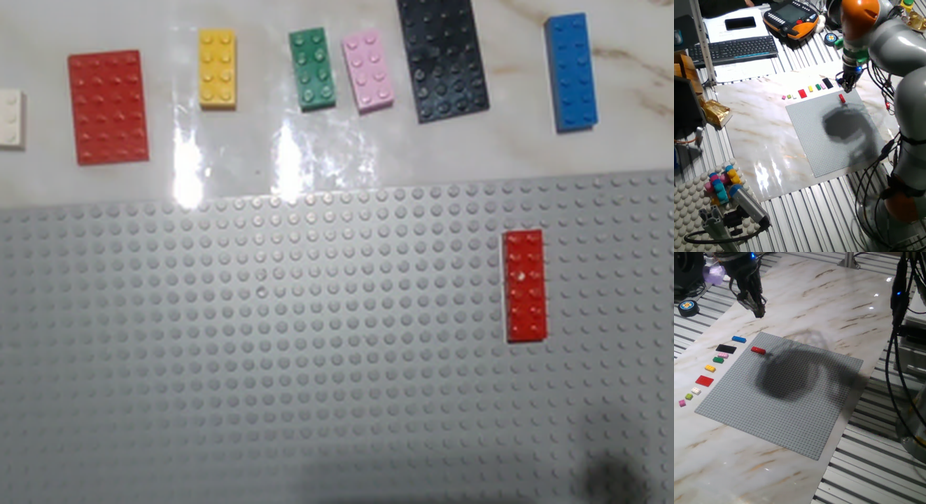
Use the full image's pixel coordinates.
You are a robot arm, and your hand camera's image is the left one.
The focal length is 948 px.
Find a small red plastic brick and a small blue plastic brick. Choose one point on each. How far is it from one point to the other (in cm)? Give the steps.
Small red plastic brick: at (525, 284), depth ≈ 41.5 cm
Small blue plastic brick: at (570, 75), depth ≈ 40.4 cm
Offset in the image plane ≈ 8.9 cm
Depth offset = 41.5 - 40.4 = 1.1 cm
Distance = √(offset in the image plane² + depth offset²) = √(8.9² + 1.1²) = 9.0 cm
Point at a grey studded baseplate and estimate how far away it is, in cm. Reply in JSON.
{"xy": [246, 391], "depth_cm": 42.2}
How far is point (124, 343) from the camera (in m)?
0.419
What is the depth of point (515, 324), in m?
0.419
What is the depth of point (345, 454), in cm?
42.7
